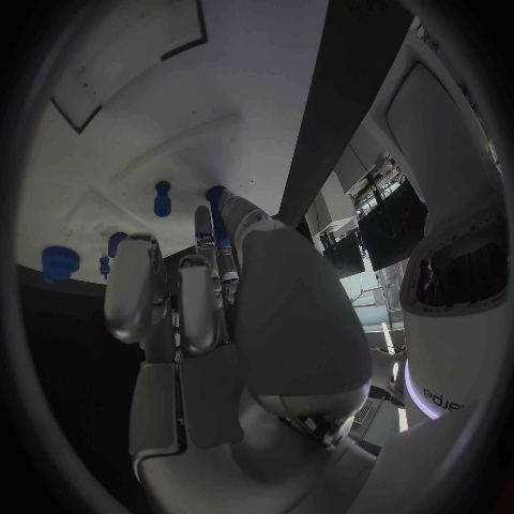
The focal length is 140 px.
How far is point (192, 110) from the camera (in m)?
0.06
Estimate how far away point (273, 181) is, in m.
0.16
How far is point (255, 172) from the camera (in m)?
0.14
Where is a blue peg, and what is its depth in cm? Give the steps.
Pixel: (163, 197)
Endpoints: (162, 181), (162, 217)
Apparent size = 217 - 181 = 36 px
Physical size ≈ 2.4 cm
Depth = focal length · physical size / apparent size = 140 · 2.4 / 36 = 9.3 cm
